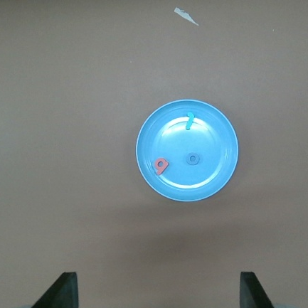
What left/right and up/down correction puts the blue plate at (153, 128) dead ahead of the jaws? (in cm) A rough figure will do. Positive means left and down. (4, -12)
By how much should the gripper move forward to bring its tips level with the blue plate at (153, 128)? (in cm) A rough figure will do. 39
